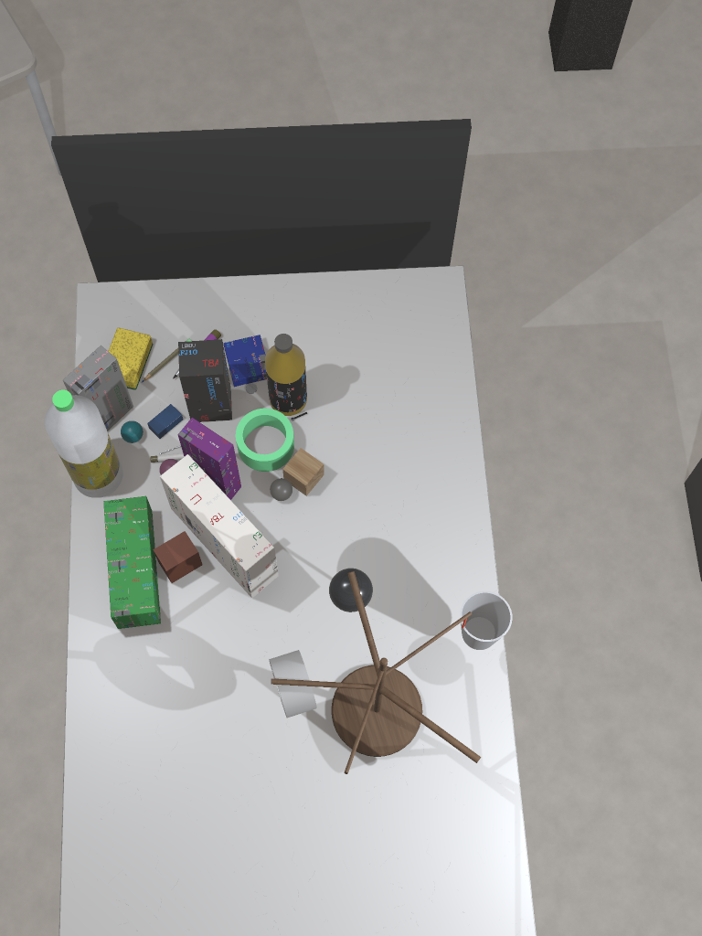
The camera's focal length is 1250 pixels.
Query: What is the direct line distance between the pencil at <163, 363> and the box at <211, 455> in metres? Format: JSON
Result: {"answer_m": 0.34}
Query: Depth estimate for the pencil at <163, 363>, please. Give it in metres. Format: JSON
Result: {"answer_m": 2.29}
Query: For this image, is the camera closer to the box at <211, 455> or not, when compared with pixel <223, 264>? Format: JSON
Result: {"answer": true}
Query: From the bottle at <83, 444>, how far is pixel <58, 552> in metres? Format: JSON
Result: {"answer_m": 1.19}
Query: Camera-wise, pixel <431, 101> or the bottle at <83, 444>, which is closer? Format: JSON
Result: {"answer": "bottle at <83, 444>"}
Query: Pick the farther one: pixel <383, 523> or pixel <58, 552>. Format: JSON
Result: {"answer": "pixel <58, 552>"}
